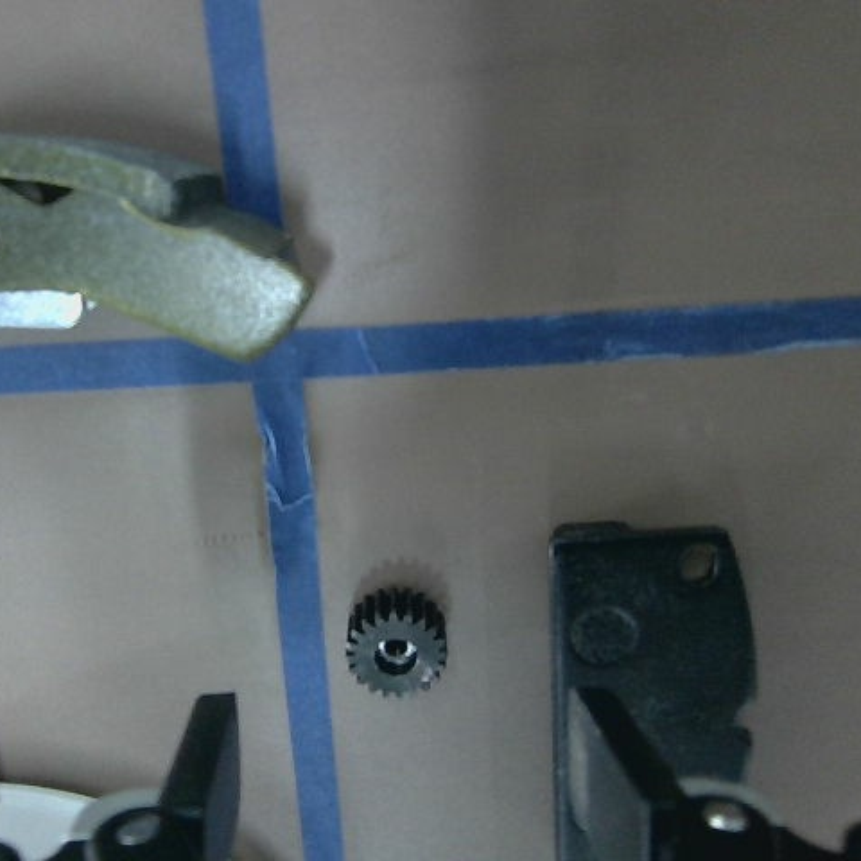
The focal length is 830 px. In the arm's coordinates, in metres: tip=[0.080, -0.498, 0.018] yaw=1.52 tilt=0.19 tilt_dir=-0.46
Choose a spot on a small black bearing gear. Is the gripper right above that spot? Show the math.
Small black bearing gear: pixel (397, 641)
Spot straight below the gripper: (401, 681)
Offset right in the image ≈ 0.000 m
Offset up in the image ≈ 0.007 m
Image right, in the arm's axes = (cos(yaw), sin(yaw)) = (cos(1.52), sin(1.52)) = (0.051, 0.999)
Image up, in the arm's axes = (-sin(yaw), cos(yaw)) = (-0.999, 0.051)
Move = offset right · image right + offset up · image up = 0.000 · (0.051, 0.999) + 0.007 · (-0.999, 0.051) = (-0.007, 0.000) m
New position = tip + move = (0.080, -0.498) + (-0.007, 0.000) = (0.073, -0.498) m
Distance to move = √((-0.007)² + 0.000²) = 0.007 m
Lined up (within 0.02 m)? 0.007 < 0.02, so yes
